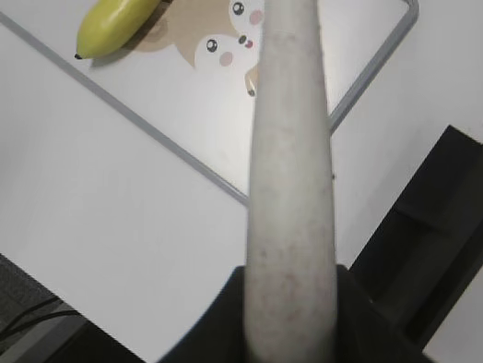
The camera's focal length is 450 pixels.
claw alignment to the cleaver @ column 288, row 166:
Left 0.1 centimetres, then up 4.4 centimetres
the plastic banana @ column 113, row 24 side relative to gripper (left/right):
Left
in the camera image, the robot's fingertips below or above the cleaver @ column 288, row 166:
Below
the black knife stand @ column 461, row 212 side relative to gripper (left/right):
Right
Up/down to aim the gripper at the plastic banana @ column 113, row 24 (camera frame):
Up
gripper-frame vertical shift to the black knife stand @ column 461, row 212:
Down 4.7 centimetres
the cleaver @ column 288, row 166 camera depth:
8.6 centimetres
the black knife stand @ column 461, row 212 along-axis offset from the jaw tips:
15.0 centimetres
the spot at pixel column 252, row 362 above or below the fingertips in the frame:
Below
